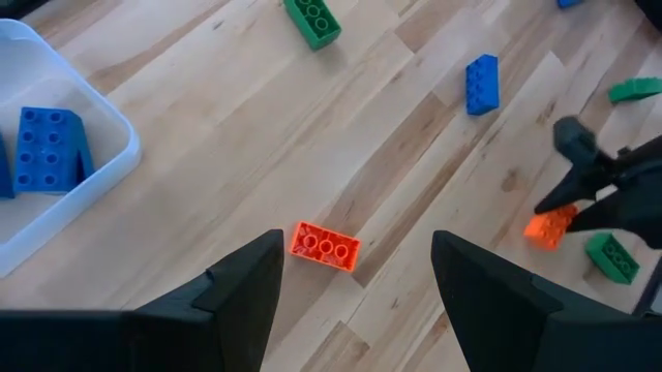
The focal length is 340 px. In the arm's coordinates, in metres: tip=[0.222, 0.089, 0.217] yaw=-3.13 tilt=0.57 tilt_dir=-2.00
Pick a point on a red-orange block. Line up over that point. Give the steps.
Red-orange block: pixel (324, 246)
Where the gripper would land: (282, 245)
Gap right in the image ≈ 0.038 m
Gap up in the image ≈ 0.000 m
Image right, in the arm's axes = (cos(yaw), sin(yaw)) = (cos(-3.13), sin(-3.13)) = (-1.000, -0.012)
Image up, in the arm's axes = (-sin(yaw), cos(yaw)) = (0.012, -1.000)
Move = gap right × image right + gap up × image up = 0.038 × (-1.000, -0.012) + 0.000 × (0.012, -1.000) = (-0.038, 0.000) m
New position = tip + move = (0.222, 0.089) + (-0.038, 0.000) = (0.184, 0.089) m
Length of the move = √((-0.038)² + 0.000²) = 0.038 m
Lined up already (within 0.02 m)? 0.038 ≥ 0.02, so no
